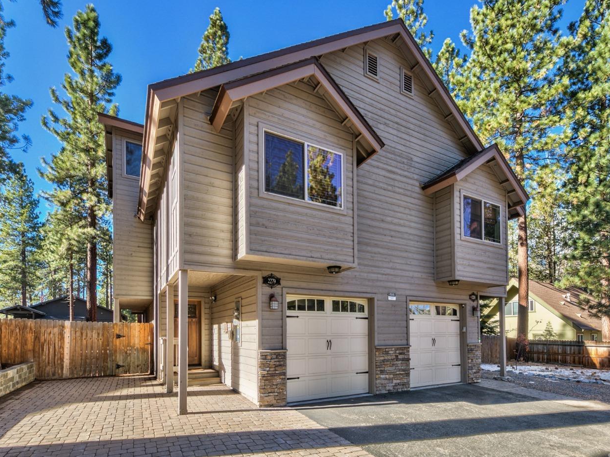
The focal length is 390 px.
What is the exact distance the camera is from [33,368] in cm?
980

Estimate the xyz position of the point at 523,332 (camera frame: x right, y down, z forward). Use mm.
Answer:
(9453, 4511, 17105)

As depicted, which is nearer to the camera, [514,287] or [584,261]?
[584,261]

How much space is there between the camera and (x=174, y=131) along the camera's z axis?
24.3 feet

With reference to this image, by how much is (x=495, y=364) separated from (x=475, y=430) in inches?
442

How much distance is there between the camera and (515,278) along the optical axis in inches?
913

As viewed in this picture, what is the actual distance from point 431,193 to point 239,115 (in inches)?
224

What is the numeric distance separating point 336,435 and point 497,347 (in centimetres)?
1339

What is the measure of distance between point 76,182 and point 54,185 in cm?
119

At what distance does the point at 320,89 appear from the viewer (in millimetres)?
7736

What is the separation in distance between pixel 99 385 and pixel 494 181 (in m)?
11.5

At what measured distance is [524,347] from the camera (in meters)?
16.9

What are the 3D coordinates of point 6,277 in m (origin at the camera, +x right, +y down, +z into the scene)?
(-24.42, 3.95, 31.10)

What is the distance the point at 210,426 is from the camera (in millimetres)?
5852

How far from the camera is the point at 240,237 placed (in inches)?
270

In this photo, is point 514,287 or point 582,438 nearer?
point 582,438

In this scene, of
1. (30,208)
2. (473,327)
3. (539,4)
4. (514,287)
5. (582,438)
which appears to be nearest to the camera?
(582,438)

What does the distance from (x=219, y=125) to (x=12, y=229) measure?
3195cm

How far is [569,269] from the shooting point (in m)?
17.1

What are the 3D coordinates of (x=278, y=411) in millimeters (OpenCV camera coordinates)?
(-482, 3257, 6923)

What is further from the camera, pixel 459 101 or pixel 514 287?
pixel 514 287

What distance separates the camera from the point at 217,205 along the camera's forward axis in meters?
7.08

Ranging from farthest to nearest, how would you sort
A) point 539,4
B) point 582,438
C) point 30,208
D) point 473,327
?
point 30,208 → point 539,4 → point 473,327 → point 582,438
